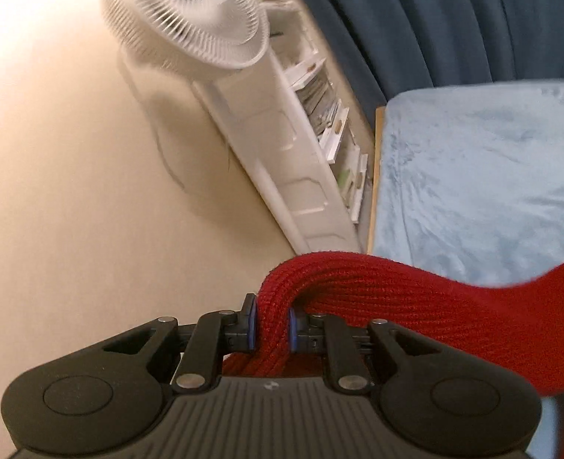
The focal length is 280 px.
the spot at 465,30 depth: 24.3 in.
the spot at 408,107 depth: 32.2 in.
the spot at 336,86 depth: 40.0 in.
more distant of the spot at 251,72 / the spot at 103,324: The spot at 251,72.
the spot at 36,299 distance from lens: 13.6 in.
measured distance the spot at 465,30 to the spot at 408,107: 15.9 in.
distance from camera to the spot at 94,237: 18.3 in.
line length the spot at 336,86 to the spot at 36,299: 46.6 in.
